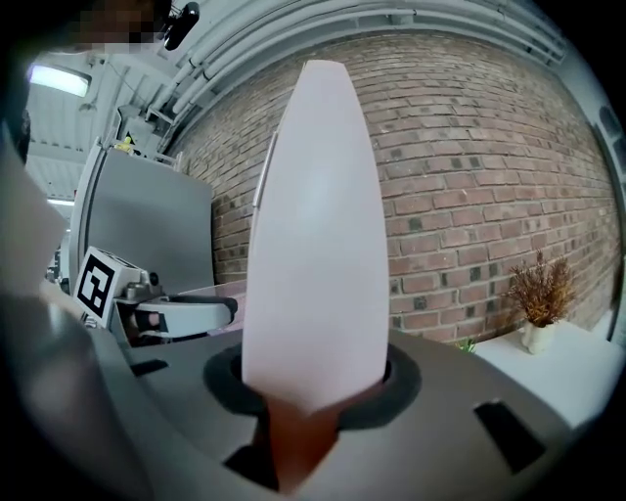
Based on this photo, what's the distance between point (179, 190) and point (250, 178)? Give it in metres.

Approx. 0.311 m.

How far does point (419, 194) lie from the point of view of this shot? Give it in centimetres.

Approx. 37.0 cm.

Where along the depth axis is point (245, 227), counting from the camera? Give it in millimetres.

Approx. 608 mm.

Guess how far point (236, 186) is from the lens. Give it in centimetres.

Approx. 64.1 cm.

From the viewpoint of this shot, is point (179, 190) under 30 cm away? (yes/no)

No.

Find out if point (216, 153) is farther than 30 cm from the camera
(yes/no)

Yes.

